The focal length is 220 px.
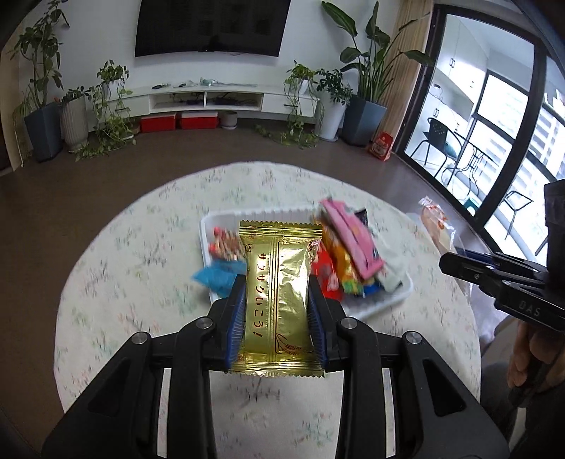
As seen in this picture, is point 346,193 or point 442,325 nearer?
point 442,325

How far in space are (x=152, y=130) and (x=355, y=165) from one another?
187.5cm

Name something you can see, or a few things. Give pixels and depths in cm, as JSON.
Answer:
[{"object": "white tray", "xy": [381, 307], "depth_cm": 24.1}, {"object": "round tabletop", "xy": [124, 282], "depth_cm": 22.8}, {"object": "gold packet", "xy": [279, 293], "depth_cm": 10.5}]

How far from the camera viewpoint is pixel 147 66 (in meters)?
1.323

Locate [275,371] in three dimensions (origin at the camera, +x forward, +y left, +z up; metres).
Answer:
(0.089, 0.000, -0.070)

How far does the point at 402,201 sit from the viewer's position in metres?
1.547

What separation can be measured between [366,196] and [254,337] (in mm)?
462

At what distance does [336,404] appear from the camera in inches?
6.75

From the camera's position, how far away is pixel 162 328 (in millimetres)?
203

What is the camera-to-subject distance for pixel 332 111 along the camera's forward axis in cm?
185.4

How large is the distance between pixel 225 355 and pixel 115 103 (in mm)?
2006

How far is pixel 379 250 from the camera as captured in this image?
0.270m

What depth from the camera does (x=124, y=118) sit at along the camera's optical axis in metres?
1.340

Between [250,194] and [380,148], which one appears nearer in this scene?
[250,194]

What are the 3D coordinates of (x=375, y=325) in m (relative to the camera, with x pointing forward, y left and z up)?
(0.251, -0.135, -0.133)

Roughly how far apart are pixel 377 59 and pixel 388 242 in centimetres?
216.5

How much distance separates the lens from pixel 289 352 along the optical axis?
9.2 centimetres

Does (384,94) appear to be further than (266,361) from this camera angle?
Yes
